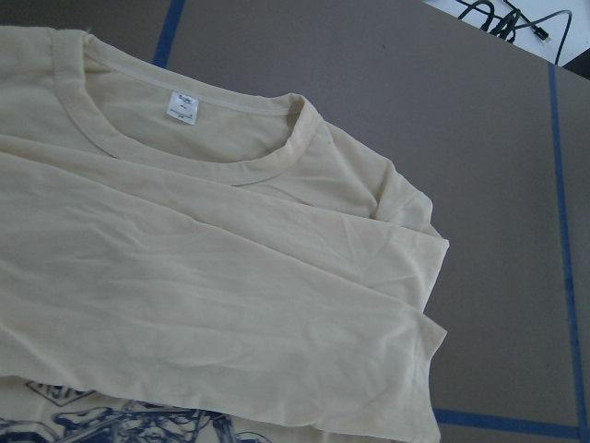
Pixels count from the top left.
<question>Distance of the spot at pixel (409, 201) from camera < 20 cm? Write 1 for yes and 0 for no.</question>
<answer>0</answer>
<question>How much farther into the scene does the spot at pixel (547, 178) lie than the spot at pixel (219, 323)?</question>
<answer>15.3 cm.</answer>
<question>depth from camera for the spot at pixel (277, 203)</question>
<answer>32.2 cm.</answer>
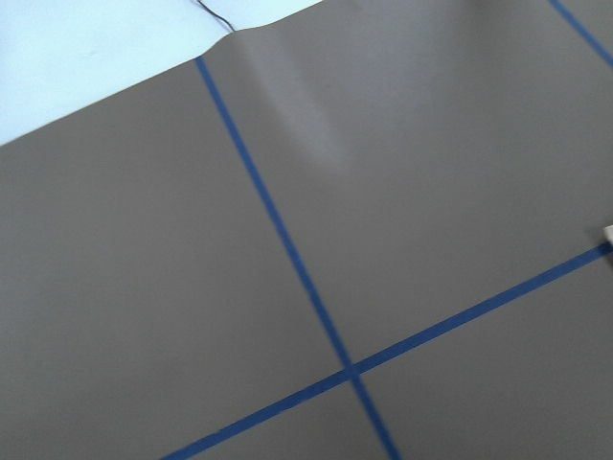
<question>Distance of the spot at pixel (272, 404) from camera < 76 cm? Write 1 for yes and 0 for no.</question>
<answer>1</answer>
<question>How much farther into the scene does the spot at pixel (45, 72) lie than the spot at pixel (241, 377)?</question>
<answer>27.9 cm.</answer>
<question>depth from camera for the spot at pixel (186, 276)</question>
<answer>43.8 cm.</answer>
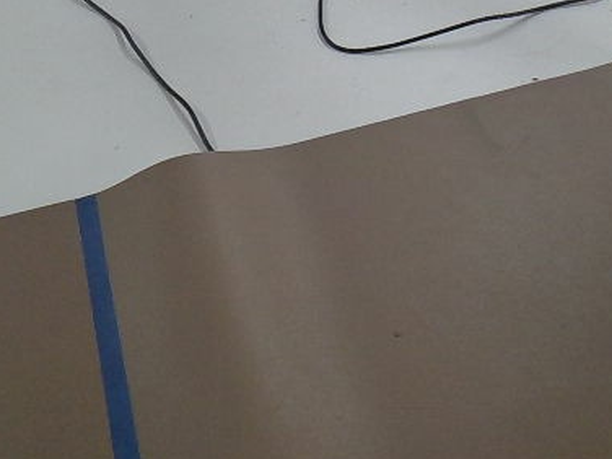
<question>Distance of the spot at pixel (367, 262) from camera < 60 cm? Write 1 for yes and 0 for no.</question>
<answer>1</answer>
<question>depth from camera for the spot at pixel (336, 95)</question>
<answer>54.6 cm.</answer>
